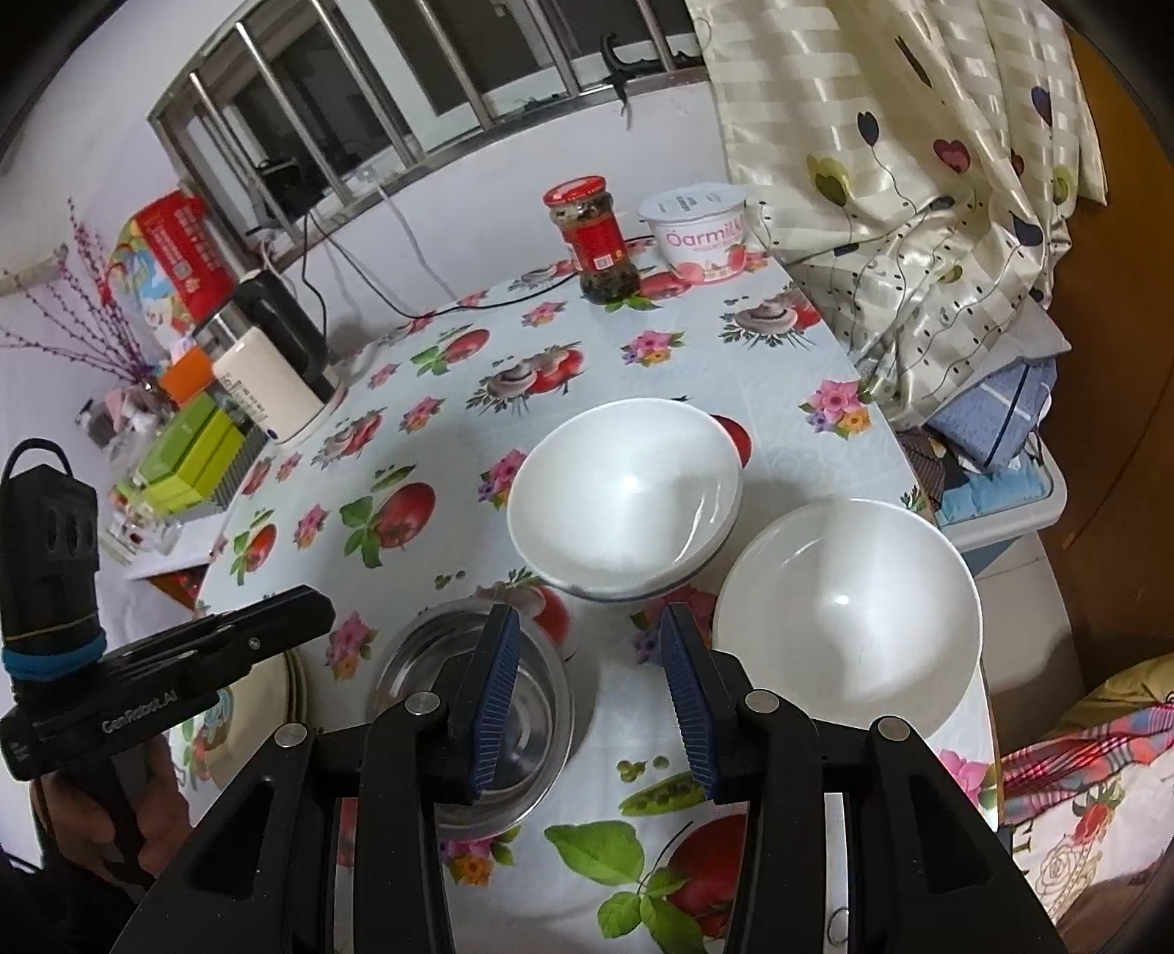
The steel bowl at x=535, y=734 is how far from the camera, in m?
0.206 m.

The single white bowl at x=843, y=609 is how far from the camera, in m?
0.179 m.

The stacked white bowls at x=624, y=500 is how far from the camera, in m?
0.240 m.

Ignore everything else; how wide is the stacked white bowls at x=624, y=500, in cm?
10.9 cm.

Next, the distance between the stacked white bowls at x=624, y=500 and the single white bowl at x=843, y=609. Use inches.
4.9 in.

